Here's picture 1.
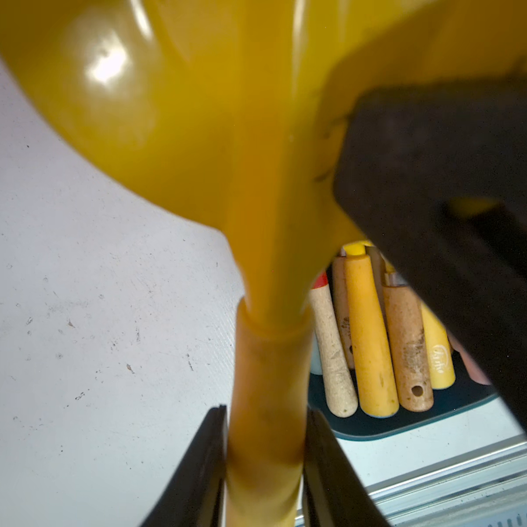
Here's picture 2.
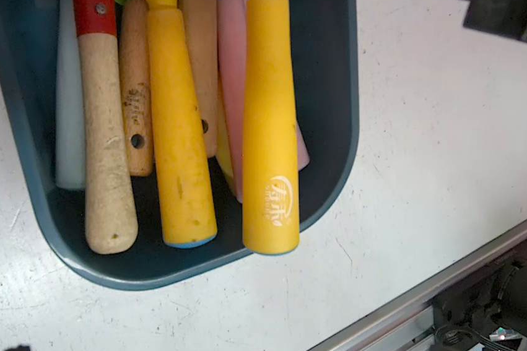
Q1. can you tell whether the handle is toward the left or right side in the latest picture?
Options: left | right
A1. left

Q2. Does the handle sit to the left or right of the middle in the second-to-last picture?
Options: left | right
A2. right

